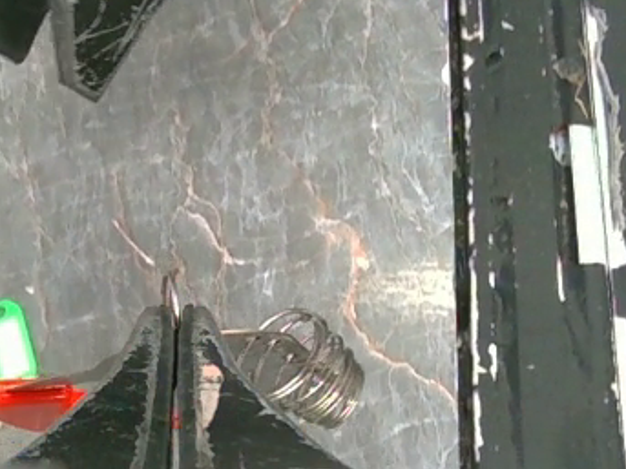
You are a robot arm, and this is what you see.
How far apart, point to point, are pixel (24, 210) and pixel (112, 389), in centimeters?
33 centimeters
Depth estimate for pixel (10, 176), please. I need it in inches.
16 inches
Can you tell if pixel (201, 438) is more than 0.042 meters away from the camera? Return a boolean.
True
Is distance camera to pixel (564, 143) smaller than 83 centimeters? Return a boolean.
True
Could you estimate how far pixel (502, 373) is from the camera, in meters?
0.37 meters
